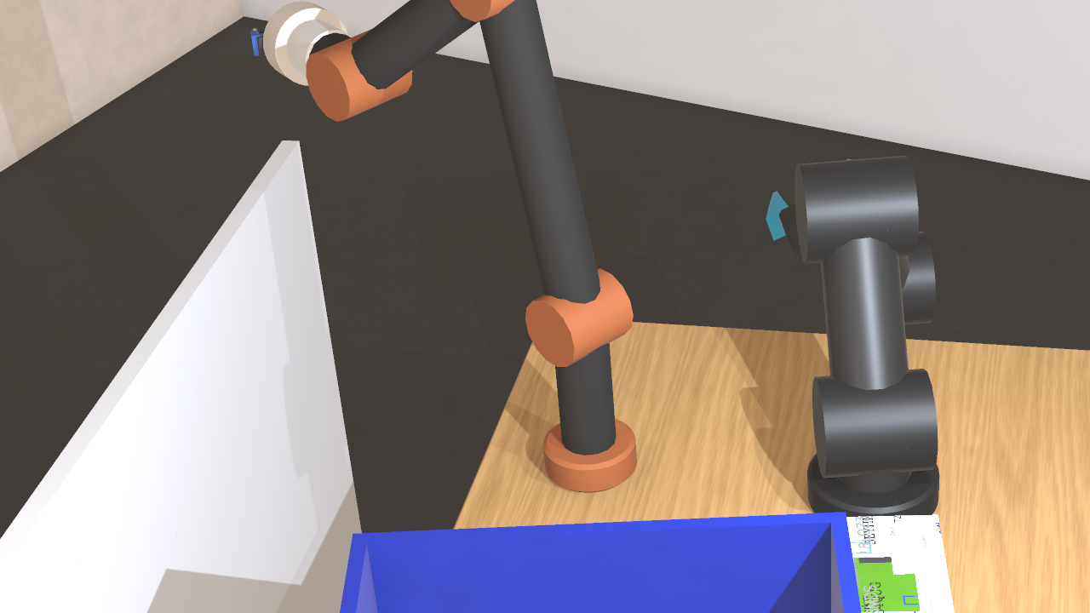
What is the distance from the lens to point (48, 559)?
1.753m

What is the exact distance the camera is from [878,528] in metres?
1.869

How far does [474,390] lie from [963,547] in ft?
5.714

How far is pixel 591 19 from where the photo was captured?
448.2cm

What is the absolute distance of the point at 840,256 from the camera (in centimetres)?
192.7

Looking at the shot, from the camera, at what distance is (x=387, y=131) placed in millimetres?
4451

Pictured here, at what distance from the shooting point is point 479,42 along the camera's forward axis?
4.684 metres

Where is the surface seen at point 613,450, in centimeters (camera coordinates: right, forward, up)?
(6.9, 203.6, -14.5)

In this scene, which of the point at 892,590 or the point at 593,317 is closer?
the point at 892,590

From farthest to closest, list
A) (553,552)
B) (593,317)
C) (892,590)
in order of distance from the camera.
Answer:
(593,317) → (892,590) → (553,552)

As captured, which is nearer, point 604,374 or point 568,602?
point 568,602

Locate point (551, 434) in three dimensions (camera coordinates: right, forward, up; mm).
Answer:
(7, 2068, -130)

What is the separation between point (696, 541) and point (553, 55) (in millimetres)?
3050

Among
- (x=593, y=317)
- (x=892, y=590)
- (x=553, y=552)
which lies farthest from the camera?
(x=593, y=317)

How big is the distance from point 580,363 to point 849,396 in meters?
0.262

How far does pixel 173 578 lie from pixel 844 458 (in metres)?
0.671

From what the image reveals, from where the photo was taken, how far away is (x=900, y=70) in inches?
162.88

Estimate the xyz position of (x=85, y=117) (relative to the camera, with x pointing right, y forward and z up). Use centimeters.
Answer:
(-104.6, 462.4, 42.9)

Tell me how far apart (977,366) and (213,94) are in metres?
2.840

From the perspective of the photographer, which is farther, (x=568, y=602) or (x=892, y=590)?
(x=892, y=590)

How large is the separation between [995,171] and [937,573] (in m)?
2.408

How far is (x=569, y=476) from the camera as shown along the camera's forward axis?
2.030m

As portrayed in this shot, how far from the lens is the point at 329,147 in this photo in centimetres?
440.7
